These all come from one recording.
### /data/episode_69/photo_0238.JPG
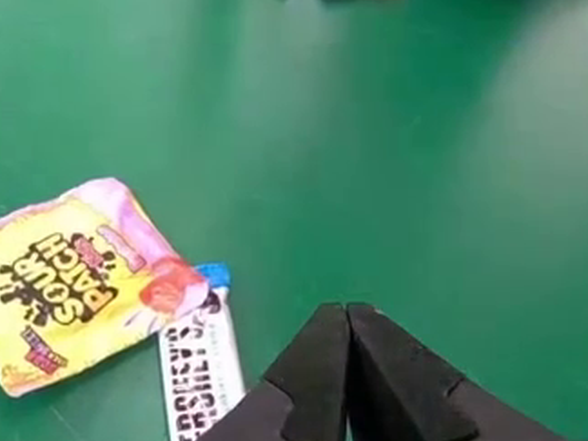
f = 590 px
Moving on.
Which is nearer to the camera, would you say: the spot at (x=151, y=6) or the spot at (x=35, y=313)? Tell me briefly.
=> the spot at (x=35, y=313)
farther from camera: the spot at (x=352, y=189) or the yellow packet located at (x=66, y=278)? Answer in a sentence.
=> My answer is the spot at (x=352, y=189).
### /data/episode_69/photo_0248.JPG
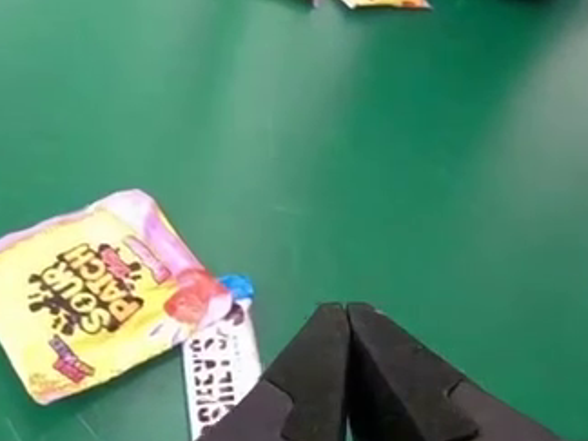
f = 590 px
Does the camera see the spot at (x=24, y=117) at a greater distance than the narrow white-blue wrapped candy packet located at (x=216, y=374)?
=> yes
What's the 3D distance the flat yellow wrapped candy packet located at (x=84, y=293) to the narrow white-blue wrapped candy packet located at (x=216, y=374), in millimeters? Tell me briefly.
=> Somewhere around 58 mm.
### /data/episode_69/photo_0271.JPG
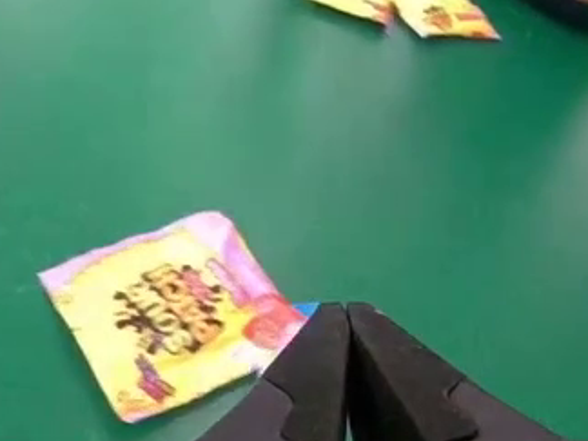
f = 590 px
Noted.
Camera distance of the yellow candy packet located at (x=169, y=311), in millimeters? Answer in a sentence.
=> I'd say 223 mm.
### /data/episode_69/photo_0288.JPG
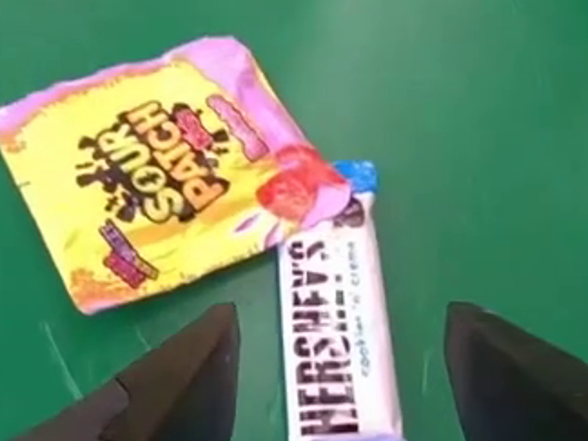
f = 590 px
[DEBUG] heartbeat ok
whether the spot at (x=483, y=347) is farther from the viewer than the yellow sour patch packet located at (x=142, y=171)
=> no
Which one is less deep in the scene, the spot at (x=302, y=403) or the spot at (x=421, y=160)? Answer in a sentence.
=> The spot at (x=302, y=403) is nearer the lens.
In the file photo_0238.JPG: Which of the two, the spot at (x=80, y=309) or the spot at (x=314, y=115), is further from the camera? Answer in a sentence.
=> The spot at (x=314, y=115) is deeper.
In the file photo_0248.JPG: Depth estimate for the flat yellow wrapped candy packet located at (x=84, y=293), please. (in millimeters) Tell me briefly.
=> Roughly 218 mm from the viewpoint.
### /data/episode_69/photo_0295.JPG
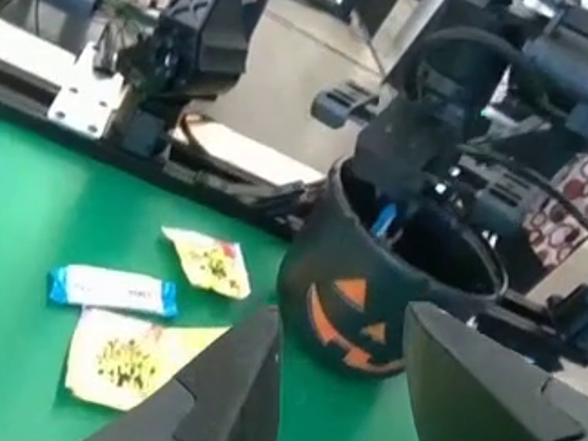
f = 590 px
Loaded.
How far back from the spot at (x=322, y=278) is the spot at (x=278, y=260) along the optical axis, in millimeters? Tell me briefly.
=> 121 mm farther.
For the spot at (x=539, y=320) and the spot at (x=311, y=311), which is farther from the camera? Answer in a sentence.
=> The spot at (x=539, y=320) is farther.
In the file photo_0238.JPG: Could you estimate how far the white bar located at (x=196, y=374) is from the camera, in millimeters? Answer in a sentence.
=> The white bar located at (x=196, y=374) sits about 212 mm away.
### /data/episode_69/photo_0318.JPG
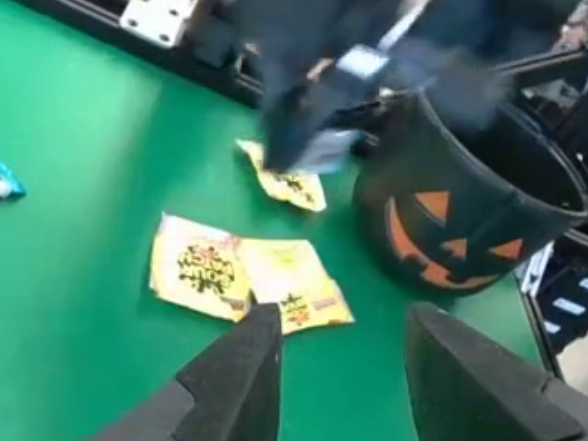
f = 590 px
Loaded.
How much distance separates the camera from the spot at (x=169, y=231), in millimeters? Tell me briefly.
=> Close to 403 mm.
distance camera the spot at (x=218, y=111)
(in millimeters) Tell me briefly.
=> Roughly 537 mm from the viewpoint.
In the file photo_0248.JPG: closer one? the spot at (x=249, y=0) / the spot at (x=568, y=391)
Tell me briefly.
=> Going with the spot at (x=568, y=391).
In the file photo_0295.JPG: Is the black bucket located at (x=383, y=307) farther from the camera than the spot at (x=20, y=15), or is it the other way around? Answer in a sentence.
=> That would be the spot at (x=20, y=15).
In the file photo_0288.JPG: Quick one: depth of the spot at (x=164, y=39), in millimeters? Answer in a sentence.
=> It's 194 mm away.
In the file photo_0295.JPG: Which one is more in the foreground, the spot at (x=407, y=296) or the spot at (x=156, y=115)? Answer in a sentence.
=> The closer one is the spot at (x=407, y=296).
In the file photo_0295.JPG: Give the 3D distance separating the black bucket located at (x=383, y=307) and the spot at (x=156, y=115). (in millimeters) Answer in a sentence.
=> It comes to 274 mm.
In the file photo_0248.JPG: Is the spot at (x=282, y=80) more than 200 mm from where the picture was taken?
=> yes
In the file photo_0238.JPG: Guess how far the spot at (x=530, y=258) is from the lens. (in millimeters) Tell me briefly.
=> 306 mm.
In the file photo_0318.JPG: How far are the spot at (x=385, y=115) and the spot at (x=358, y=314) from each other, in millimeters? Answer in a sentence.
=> My estimate is 230 mm.
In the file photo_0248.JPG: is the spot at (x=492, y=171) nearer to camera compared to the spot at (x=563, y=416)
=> no
